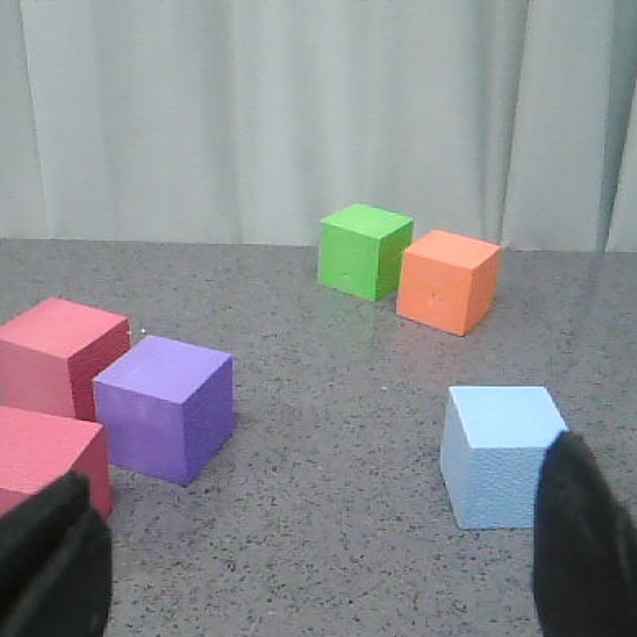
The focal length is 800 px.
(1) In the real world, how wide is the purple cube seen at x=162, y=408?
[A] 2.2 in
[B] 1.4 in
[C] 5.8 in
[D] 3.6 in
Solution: D
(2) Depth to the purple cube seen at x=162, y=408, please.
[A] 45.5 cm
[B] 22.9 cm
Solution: A
